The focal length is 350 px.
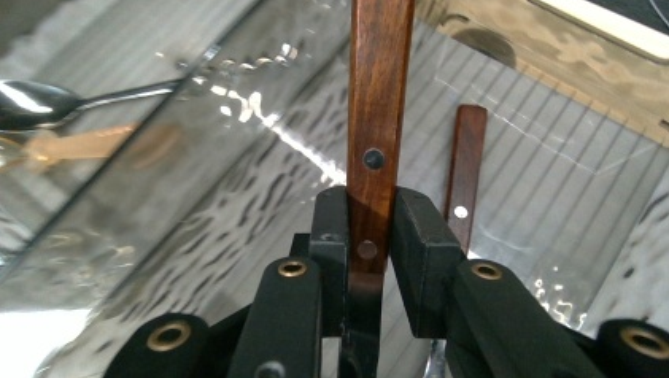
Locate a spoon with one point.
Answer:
(30, 102)

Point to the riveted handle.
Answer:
[378, 118]

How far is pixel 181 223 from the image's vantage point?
0.177m

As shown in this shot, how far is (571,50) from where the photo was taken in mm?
189

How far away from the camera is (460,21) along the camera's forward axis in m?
0.215

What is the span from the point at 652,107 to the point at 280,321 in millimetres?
231

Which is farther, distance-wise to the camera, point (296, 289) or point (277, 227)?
point (277, 227)

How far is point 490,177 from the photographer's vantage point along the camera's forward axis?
18.6 cm

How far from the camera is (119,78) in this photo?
0.214 metres

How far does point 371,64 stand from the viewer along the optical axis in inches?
3.13

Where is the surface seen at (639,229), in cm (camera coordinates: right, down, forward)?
(15.1, 2.0, 16.9)

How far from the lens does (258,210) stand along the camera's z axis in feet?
0.605

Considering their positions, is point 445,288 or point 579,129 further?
point 579,129

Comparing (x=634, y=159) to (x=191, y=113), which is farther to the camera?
(x=634, y=159)

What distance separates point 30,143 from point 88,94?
0.042 m

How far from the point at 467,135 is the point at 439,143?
1.6 cm

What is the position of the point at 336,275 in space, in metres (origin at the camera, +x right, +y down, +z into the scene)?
(0.000, 0.018, 0.073)

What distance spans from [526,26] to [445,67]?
0.160 ft

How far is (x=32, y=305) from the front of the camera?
0.137 meters
